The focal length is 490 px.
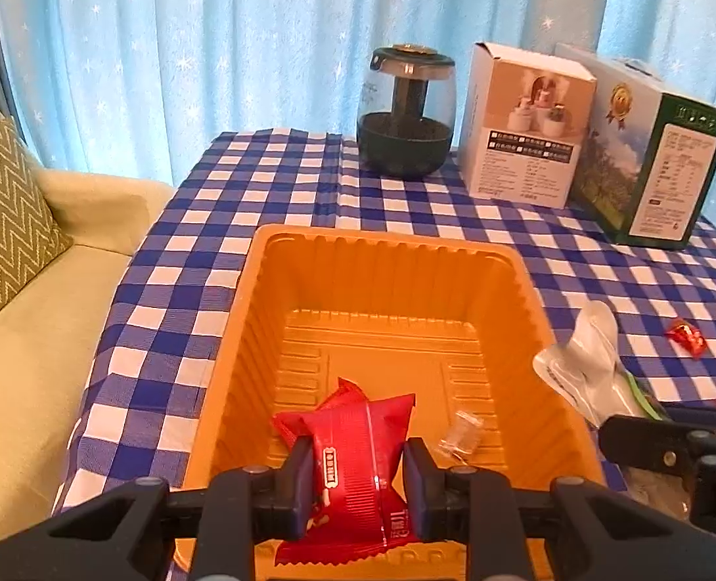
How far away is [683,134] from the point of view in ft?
1.50

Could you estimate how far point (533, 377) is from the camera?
308mm

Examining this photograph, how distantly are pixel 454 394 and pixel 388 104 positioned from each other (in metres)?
0.39

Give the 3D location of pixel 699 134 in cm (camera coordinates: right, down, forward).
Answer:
(40.0, -19.3, 45.6)

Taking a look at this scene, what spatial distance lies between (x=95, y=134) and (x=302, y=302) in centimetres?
98.6

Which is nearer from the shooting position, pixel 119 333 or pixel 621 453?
pixel 621 453

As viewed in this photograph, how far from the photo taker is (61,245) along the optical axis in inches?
39.29

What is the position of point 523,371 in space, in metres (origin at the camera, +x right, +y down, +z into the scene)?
(0.115, 0.055, 0.322)

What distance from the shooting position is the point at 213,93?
0.94 meters

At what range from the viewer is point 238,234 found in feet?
1.61

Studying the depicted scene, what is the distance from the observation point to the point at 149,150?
106.6 centimetres

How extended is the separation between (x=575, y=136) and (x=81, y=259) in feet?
3.31

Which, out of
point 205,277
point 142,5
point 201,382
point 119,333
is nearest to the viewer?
point 201,382

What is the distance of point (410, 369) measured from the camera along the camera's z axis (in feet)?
1.20

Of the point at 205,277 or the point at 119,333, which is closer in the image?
the point at 119,333

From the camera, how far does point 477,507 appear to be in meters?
0.08

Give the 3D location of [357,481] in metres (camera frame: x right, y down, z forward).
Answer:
(0.000, 0.055, 0.134)

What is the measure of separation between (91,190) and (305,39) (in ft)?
1.89

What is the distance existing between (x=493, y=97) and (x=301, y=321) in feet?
1.17

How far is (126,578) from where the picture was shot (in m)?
0.06

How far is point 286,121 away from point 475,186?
0.51m

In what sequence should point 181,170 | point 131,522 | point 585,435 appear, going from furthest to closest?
point 181,170 → point 585,435 → point 131,522
